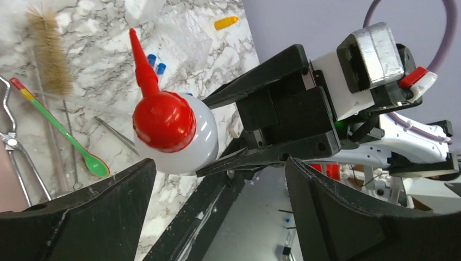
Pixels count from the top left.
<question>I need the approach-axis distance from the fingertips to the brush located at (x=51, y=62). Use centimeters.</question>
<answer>14.0 centimeters</answer>
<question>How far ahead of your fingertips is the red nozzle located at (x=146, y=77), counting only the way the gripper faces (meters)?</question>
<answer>0.020 meters</answer>
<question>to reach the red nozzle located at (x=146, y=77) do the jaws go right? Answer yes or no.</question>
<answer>No</answer>
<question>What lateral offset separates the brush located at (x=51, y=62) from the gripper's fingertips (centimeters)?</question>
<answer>18.7 centimeters left</answer>
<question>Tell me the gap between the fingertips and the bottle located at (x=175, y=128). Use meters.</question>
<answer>0.043 meters</answer>
